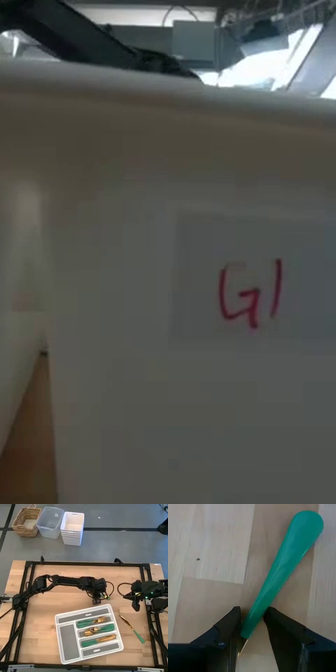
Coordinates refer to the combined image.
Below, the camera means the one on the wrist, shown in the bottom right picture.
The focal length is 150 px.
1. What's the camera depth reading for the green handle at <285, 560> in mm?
109mm.
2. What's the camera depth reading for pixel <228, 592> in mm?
111mm.
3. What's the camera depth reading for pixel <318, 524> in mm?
110mm.
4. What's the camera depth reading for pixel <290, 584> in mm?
113mm.
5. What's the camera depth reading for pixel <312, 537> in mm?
110mm.
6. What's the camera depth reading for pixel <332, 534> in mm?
116mm.
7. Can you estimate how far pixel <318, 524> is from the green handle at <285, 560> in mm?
33mm.
